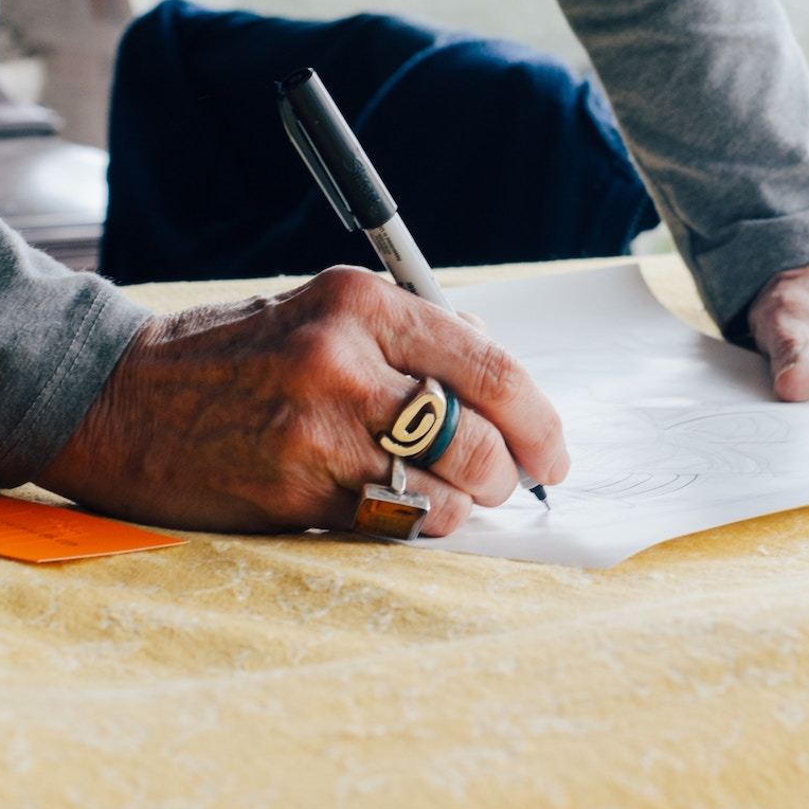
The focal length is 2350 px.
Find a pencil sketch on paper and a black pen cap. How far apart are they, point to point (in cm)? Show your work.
Pencil sketch on paper: pixel (716, 429), depth ≈ 76.5 cm
Black pen cap: pixel (333, 153), depth ≈ 71.4 cm
Difference in the image plane ≈ 14.5 cm
Depth difference = 76.5 - 71.4 = 5.1 cm
Total distance = sqrt(difference in the image plane^2 + depth difference^2) = sqrt(14.5^2 + 5.1^2) = 15.4 cm
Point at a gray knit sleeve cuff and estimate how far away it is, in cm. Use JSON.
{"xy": [64, 383], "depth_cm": 67.0}
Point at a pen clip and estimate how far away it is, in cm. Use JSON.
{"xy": [315, 162], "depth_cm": 71.9}
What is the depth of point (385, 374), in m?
0.672
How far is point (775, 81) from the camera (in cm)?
94.7
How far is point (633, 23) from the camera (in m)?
0.943
